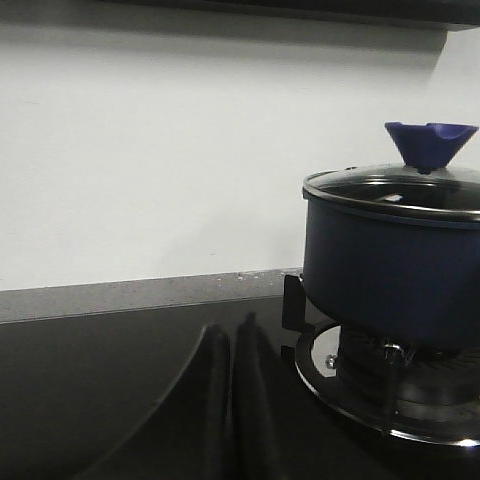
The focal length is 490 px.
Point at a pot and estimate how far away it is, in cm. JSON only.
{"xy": [427, 254], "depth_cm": 29.1}
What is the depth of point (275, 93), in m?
0.583
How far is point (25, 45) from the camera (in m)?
0.491
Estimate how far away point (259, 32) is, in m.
0.561
